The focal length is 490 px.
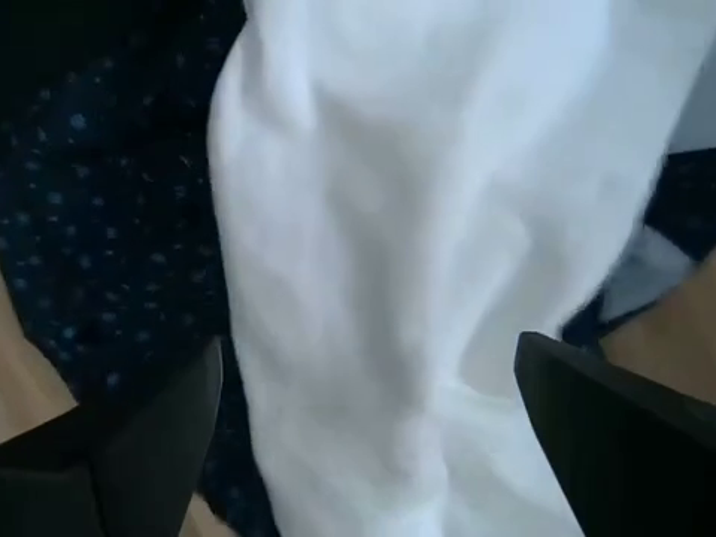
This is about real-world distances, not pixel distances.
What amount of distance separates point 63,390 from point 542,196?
0.768ft

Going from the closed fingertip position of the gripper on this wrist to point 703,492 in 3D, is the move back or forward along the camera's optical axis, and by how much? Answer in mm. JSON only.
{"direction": "back", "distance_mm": 47}

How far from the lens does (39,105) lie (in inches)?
6.79

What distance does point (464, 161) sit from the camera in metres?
0.17

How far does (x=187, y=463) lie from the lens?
8.5 cm

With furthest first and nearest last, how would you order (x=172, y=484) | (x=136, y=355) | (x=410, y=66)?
(x=136, y=355)
(x=410, y=66)
(x=172, y=484)

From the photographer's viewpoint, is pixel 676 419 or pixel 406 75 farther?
pixel 406 75

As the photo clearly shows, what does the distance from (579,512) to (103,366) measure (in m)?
0.18

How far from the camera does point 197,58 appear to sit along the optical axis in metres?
0.17

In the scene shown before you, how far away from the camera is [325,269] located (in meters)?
0.18

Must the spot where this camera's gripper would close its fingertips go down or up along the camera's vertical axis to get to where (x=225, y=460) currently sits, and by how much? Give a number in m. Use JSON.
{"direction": "down", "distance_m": 0.064}

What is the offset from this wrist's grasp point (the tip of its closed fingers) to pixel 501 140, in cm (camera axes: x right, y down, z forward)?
(4.7, -6.4, 6.7)

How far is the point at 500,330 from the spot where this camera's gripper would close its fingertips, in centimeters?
9.6

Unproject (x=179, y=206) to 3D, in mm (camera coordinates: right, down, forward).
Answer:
(-71, -25, 187)

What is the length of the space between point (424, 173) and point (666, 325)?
0.461 feet

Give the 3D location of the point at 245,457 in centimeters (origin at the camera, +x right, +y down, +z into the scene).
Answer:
(-4.8, 8.1, 20.4)

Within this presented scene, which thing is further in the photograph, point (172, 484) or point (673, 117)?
point (673, 117)

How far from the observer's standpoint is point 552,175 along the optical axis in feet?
0.60

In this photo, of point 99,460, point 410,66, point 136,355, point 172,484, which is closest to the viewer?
point 99,460

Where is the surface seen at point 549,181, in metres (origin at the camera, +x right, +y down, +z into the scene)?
(0.071, -0.033, 0.184)

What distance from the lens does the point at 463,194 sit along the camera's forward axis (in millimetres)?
175

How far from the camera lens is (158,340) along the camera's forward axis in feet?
0.64

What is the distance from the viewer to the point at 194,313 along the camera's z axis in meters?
0.20

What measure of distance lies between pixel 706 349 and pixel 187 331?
22.9 cm

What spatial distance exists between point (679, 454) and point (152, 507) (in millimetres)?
74

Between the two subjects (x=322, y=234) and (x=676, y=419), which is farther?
(x=322, y=234)

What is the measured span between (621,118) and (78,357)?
0.24m
